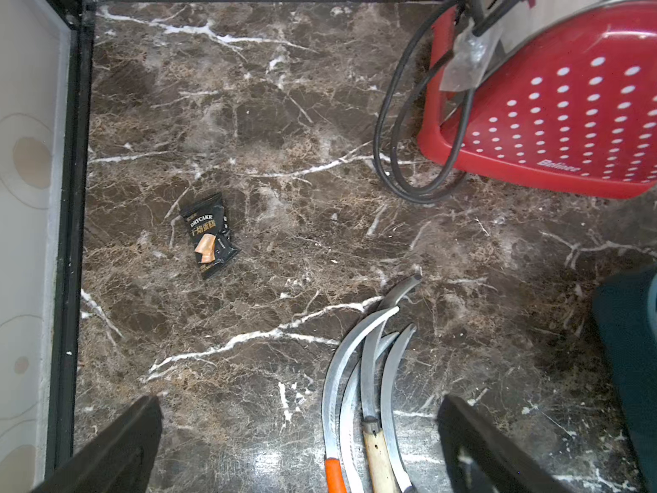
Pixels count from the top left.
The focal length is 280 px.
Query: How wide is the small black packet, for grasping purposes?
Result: 4.2 cm
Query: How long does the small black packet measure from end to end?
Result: 7.5 cm
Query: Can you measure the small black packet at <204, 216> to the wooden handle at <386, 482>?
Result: 32.0 cm
